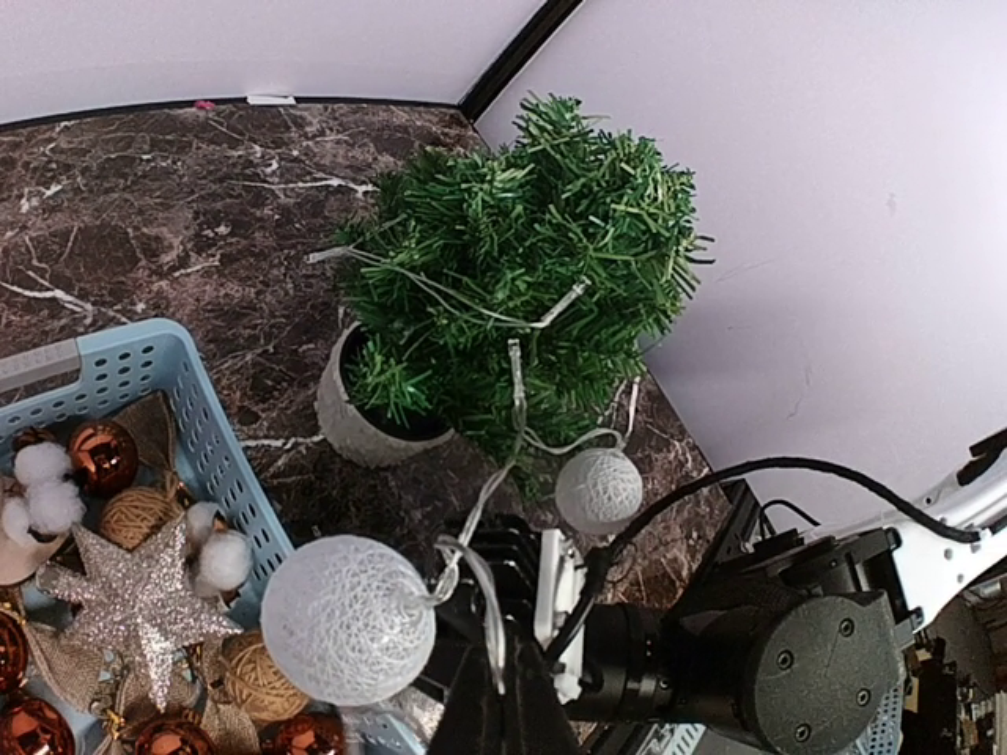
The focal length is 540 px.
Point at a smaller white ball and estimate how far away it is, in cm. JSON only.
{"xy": [598, 491], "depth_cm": 28.5}
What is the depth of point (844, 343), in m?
0.598
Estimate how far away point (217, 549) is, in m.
0.257
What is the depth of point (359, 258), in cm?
24.6
